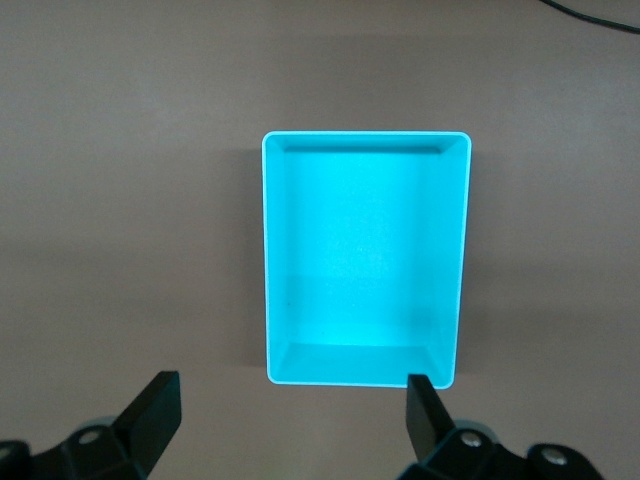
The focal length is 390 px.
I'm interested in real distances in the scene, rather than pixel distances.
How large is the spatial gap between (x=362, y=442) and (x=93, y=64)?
702mm

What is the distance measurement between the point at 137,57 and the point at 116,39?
0.04m

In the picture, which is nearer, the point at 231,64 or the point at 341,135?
the point at 341,135

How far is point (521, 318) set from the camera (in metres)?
0.57

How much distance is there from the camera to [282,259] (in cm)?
55.2

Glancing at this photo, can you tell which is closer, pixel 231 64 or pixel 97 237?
pixel 231 64

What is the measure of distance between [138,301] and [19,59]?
38.5 centimetres

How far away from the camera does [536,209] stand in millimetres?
545

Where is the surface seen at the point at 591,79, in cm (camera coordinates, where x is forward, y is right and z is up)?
(51.0, 35.8, 21.6)

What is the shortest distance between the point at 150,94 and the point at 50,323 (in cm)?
40.0

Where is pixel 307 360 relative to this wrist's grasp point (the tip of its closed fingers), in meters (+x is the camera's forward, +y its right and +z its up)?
(0.382, -0.010, -0.108)

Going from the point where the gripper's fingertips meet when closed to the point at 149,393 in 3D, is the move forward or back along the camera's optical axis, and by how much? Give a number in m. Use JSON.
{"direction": "back", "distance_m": 0.034}

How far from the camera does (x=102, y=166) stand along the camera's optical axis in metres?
0.57

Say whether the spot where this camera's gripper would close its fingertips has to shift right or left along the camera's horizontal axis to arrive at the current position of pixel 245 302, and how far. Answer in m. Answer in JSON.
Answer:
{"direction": "left", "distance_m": 0.107}

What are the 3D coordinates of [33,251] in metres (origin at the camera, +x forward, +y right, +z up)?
(0.598, -0.451, -0.016)

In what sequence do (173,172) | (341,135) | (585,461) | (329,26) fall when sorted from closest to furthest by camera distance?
1. (585,461)
2. (341,135)
3. (329,26)
4. (173,172)

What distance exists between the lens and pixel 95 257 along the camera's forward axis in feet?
1.95

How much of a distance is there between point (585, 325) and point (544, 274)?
103mm

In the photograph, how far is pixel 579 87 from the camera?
1.681 feet

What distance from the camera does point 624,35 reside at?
0.50 meters

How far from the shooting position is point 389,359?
1.832ft

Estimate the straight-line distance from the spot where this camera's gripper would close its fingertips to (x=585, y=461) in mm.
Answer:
103

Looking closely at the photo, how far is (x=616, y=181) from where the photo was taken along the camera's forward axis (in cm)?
53.2

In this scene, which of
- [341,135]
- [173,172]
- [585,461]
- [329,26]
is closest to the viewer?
[585,461]

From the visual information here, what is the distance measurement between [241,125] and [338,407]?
1.502 feet

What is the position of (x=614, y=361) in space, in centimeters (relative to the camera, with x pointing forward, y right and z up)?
(57.8, 44.1, -18.1)

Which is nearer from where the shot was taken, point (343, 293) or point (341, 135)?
point (341, 135)
